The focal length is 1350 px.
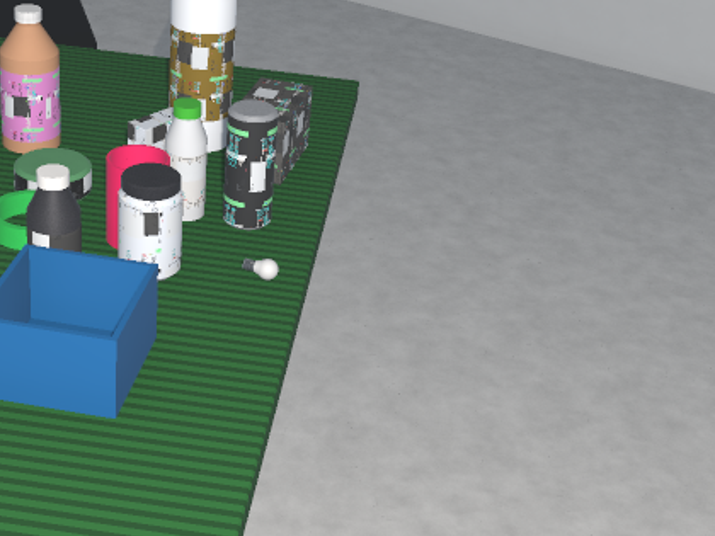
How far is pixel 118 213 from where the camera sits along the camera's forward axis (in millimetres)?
1328

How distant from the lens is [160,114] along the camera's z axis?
1.476 metres

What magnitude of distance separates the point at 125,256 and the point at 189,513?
0.362m

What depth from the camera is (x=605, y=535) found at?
8.131ft

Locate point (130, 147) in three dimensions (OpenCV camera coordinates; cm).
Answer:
(-23.7, -12.6, 139.9)

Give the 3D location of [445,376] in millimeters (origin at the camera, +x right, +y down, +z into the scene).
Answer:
(185, 231, 2871)

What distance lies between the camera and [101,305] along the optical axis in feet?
4.085

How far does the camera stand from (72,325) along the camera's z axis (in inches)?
49.54

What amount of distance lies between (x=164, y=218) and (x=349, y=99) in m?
0.551

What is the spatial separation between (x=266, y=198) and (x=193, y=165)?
0.086 meters

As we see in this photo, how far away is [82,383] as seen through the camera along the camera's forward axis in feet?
3.717

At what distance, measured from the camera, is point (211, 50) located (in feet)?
5.095

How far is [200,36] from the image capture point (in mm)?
1542
